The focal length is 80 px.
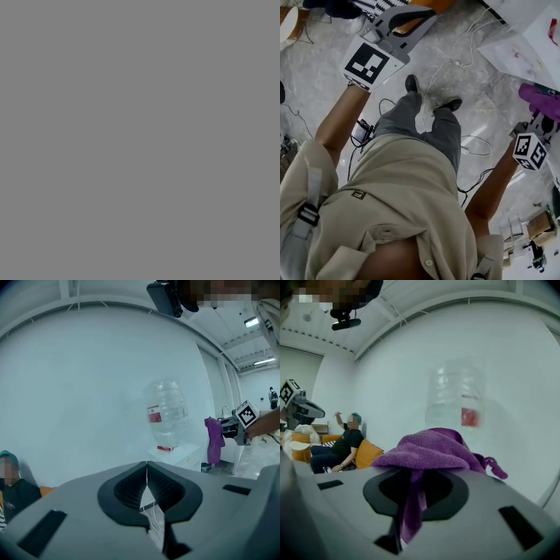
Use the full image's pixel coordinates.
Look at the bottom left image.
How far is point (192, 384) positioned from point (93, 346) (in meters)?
1.364

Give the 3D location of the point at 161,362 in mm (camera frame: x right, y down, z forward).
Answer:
(261, -714, 911)

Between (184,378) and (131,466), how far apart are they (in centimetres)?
129.6

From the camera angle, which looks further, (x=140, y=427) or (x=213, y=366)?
(x=213, y=366)

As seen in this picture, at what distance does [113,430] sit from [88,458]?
324 mm

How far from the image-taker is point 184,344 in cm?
112.3

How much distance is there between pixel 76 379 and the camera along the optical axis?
61.0 centimetres

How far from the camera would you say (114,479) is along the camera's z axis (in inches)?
2.66

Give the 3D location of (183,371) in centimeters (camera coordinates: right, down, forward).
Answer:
(61.6, -71.0, 103.5)

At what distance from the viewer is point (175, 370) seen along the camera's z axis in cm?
98.1

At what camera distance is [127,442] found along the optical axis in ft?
2.409

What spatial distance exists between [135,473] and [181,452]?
0.516m

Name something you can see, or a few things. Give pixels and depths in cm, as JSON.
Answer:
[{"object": "wall", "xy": [78, 387], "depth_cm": 61.6}]

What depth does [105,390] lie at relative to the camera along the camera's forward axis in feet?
2.274

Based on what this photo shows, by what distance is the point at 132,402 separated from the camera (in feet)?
2.513

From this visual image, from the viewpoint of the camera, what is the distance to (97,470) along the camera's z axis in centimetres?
63.5

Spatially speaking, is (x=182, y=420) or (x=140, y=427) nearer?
(x=182, y=420)

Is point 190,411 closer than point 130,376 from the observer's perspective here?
No
